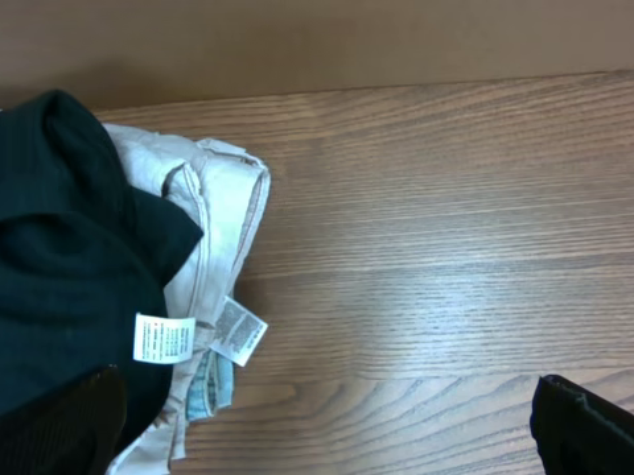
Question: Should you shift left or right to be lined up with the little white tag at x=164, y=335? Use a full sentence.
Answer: Aligning the TCP with the little white tag at x=164, y=335 requires a shift to the left.

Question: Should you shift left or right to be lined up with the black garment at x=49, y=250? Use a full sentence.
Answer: Aligning the TCP with the black garment at x=49, y=250 requires a shift to the left.

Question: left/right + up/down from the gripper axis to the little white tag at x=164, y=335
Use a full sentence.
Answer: The in-plane displacement from the gripper axis to the little white tag at x=164, y=335 amounts to 9.2cm left and 8.0cm down.

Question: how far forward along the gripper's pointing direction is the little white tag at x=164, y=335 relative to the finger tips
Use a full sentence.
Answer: The gripper's remaining advance to be level with the little white tag at x=164, y=335 is 11.8cm.

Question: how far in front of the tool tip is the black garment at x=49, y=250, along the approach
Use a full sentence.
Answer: Looking down the gripper's axis, the fingertips are behind the black garment at x=49, y=250 by 12.6cm.

